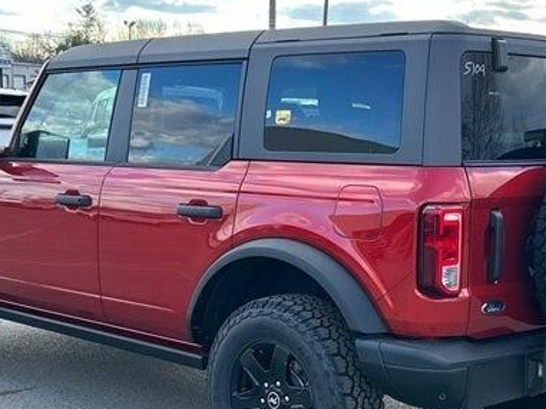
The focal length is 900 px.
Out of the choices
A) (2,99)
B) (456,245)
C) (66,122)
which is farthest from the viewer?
(2,99)

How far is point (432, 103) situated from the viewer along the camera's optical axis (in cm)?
339

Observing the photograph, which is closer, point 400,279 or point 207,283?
point 400,279

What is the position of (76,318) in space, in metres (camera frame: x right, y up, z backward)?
(-1.05, -0.61, -4.81)

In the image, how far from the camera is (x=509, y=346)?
3440 mm

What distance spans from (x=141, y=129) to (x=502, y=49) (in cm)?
184

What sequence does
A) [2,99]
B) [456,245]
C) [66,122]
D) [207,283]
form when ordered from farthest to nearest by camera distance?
1. [2,99]
2. [66,122]
3. [207,283]
4. [456,245]

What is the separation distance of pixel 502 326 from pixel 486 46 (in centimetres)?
110

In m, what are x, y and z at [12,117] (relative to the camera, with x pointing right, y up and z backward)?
(-4.01, 1.33, -14.08)

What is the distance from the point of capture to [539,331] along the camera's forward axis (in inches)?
142

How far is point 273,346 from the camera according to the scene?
3752 mm

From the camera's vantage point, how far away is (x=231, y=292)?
4100 mm

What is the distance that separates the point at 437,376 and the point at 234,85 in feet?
5.47

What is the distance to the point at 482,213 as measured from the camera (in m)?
3.33

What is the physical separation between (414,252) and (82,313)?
7.03ft

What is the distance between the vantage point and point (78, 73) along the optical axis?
194 inches

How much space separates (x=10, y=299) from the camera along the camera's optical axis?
5.16 m

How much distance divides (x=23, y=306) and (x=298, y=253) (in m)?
2.19

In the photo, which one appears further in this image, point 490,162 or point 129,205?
point 129,205

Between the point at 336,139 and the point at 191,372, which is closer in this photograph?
the point at 336,139

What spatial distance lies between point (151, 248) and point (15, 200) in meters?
1.13

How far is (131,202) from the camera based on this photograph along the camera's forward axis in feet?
14.1

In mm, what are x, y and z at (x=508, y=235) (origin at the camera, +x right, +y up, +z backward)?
(906, -118, -3441)
